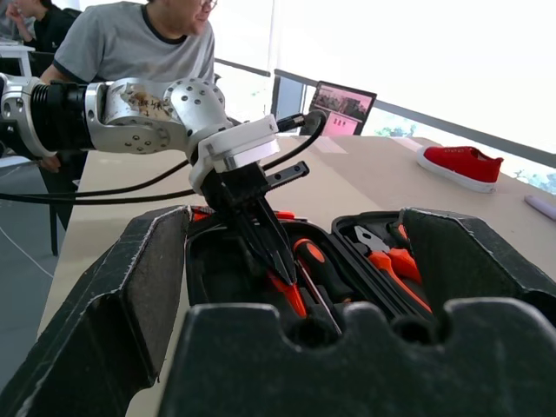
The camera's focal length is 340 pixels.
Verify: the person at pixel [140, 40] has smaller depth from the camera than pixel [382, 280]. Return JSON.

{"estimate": false}

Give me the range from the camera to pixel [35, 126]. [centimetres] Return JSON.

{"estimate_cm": 28.1}

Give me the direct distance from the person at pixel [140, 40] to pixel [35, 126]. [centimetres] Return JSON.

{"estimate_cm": 75.9}

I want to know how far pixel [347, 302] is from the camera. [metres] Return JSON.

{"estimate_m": 0.262}

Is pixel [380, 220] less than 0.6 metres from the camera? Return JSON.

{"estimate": true}

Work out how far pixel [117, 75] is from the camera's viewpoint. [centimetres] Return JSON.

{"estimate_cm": 92.1}

